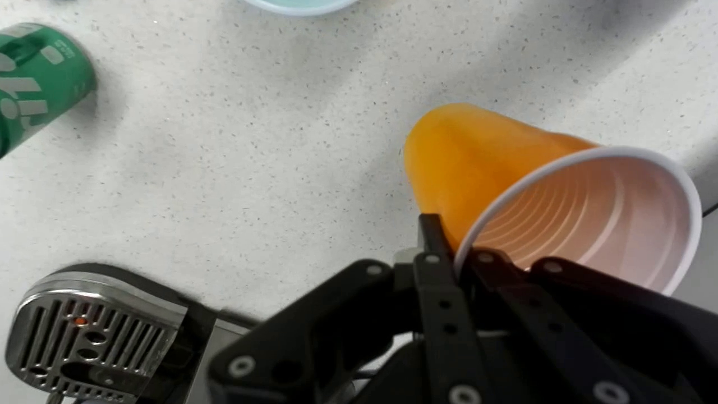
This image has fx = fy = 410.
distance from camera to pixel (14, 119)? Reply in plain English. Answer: From the viewpoint of this photo, pixel (14, 119) is 21.8 centimeters away.
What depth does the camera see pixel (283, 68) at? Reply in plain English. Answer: The distance between the camera and pixel (283, 68) comes out to 30.1 centimeters.
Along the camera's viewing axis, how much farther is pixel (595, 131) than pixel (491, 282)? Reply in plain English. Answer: Measured from the camera, pixel (595, 131) sits behind pixel (491, 282) by 23.3 centimeters.
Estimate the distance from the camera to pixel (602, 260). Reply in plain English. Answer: The distance from the camera to pixel (602, 260) is 17.8 centimeters.
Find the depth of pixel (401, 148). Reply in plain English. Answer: From the viewpoint of this photo, pixel (401, 148) is 34.7 centimeters away.
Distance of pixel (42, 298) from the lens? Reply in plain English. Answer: Relative to the camera, pixel (42, 298) sits at a depth of 36.6 centimeters.
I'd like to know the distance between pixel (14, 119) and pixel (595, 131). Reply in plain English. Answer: distance from pixel (14, 119) to pixel (595, 131) is roughly 40.5 centimeters
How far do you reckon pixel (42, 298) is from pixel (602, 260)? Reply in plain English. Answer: The distance separating pixel (42, 298) and pixel (602, 260) is roughly 43.8 centimeters.
